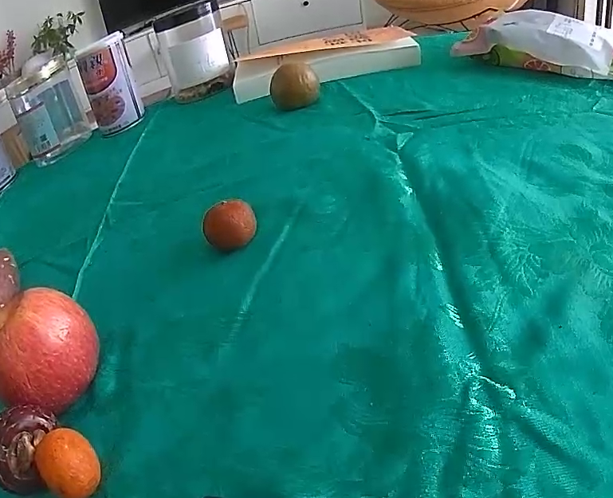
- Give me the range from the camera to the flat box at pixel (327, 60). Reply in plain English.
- The flat box at pixel (327, 60) has a depth from the camera of 516mm.
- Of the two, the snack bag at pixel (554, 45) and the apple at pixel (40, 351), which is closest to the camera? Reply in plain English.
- Between the snack bag at pixel (554, 45) and the apple at pixel (40, 351), the one closer to the camera is the apple.
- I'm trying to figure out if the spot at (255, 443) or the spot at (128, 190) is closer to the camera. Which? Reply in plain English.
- When the spot at (255, 443) and the spot at (128, 190) are compared by distance to the camera, the closer is the spot at (255, 443).
